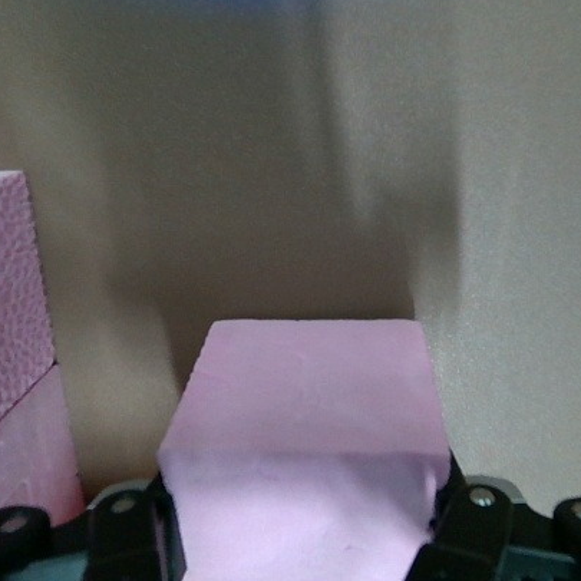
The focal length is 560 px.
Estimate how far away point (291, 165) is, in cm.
16.3
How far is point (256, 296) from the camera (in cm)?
17.2
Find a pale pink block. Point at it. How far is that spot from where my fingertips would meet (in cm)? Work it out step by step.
Where the fingertips would meet: pixel (316, 441), depth ≈ 16.4 cm
Pale pink block: pixel (303, 452), depth ≈ 11.4 cm
Forward = object depth − fingertip depth = 11.4 − 16.4 = -5.0 cm
Right of the fingertips ≈ 0.1 cm
Down from the fingertips ≈ -1.6 cm
Straight-line distance = √(forward² + right² + down²) = √((-5.0)² + 0.1² + (-1.6)²) = 5.3 cm
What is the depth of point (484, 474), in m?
0.194
